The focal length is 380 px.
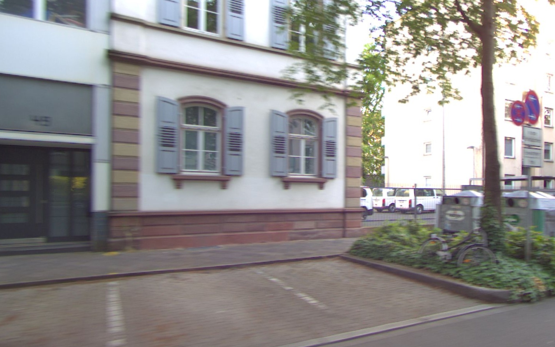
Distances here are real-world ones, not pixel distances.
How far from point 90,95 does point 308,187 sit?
5993 mm

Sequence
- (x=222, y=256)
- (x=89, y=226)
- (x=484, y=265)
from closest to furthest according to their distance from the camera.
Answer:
(x=484, y=265)
(x=222, y=256)
(x=89, y=226)

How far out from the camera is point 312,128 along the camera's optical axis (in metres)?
11.8

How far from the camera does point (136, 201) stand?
31.4ft

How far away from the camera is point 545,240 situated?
6389mm

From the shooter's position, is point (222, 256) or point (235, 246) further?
point (235, 246)

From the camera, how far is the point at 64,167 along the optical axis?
10081 mm

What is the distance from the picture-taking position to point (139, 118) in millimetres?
9699

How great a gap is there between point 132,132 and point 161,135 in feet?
2.11

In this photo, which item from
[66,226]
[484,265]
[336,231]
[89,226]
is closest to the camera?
[484,265]

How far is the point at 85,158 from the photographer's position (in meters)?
10.3

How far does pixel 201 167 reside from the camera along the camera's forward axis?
11.0 m

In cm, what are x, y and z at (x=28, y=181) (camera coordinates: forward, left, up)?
(975, 584, -19)

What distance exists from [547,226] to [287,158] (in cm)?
722

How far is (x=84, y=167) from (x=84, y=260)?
2.31m

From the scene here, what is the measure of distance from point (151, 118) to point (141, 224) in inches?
98.4

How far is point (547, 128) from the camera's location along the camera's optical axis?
99.8ft

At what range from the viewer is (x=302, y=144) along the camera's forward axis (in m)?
12.4

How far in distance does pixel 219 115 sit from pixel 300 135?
252cm

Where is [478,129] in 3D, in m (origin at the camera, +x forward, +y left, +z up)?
(6.67, -3.67, 0.78)

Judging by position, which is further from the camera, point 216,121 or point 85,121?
point 216,121

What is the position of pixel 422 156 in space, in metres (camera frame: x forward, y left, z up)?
(32.09, -12.54, 1.43)

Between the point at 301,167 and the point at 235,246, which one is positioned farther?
the point at 301,167
